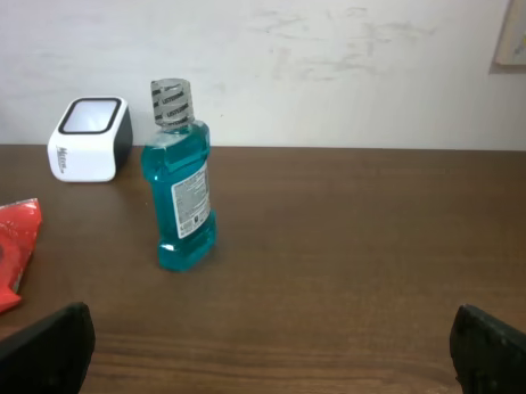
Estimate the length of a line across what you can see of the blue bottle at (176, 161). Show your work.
Actual size: about 17.9 cm
Edges: (170, 78), (184, 270)
Size in pixels = sqrt((184 - 170)^2 + (270 - 78)^2) = 193 px
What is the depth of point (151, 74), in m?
0.582
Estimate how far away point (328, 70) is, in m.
0.567
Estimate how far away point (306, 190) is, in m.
0.500
